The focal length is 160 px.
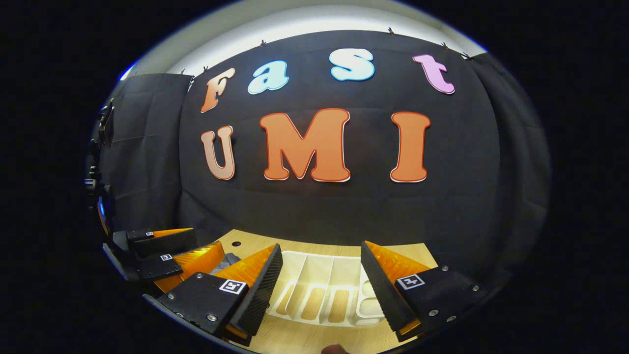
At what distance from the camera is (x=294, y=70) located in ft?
1.631

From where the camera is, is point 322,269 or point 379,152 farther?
point 379,152

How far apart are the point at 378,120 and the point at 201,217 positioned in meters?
1.241

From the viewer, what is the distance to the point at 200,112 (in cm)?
65.8

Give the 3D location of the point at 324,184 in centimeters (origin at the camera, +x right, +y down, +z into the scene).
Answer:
(3.5, 1.3, 60.4)

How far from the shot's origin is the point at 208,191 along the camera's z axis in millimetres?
792

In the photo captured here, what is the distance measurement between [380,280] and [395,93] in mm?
624

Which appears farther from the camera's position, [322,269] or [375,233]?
[375,233]

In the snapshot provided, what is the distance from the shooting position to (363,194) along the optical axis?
58.6cm

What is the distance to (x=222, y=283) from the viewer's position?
0.203ft

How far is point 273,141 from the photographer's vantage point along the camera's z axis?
593mm

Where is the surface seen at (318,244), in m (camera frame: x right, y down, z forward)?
(0.016, 0.355, 0.728)

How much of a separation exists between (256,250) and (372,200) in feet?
1.969

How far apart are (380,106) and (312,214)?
1.832 feet

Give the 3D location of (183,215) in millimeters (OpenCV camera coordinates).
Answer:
(-958, 278, 811)

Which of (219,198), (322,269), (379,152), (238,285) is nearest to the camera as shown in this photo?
(238,285)

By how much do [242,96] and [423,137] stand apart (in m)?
0.800

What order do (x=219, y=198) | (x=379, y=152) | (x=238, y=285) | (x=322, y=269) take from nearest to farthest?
(x=238, y=285)
(x=322, y=269)
(x=379, y=152)
(x=219, y=198)

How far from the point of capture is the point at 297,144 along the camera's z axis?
0.576 meters

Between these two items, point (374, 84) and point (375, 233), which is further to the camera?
point (375, 233)

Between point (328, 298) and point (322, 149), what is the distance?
1.933 ft

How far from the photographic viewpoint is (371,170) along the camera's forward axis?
54.9 centimetres

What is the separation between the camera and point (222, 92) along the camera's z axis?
599 mm
